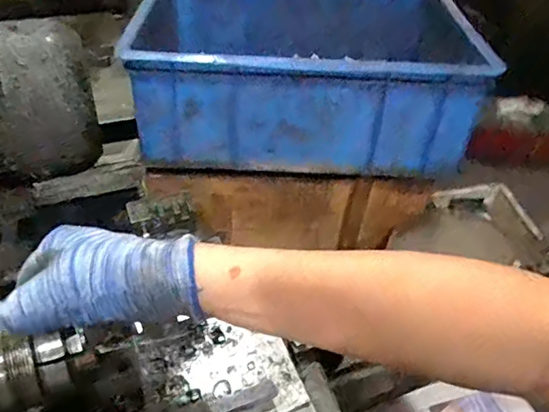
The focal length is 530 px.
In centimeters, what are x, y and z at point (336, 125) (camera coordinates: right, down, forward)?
(6.9, -8.9, 58.0)

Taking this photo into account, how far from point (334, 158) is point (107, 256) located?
1.186 feet

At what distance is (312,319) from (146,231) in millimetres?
290

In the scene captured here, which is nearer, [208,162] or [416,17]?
[208,162]

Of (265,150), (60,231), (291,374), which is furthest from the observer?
(265,150)

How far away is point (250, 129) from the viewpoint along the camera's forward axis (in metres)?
0.578

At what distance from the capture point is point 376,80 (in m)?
0.542

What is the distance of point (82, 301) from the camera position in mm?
286

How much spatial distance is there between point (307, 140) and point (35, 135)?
30.7 centimetres

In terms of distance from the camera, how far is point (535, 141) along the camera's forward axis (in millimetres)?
2259

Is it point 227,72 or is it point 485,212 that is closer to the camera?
point 227,72

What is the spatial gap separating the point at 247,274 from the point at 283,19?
1.939 ft

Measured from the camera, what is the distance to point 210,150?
0.599 m

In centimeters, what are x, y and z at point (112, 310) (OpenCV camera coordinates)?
(-8.9, 5.7, 29.0)

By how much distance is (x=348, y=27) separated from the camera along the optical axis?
78.5cm

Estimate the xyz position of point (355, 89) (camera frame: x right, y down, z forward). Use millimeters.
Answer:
(86, -123, 551)

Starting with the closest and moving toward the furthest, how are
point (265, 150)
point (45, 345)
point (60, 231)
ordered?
point (60, 231)
point (45, 345)
point (265, 150)

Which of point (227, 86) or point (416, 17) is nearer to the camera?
point (227, 86)

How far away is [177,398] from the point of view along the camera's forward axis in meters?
0.391

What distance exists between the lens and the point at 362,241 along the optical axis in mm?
719

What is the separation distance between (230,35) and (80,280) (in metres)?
0.580

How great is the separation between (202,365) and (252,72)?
288 mm

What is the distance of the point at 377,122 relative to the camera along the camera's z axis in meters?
0.579
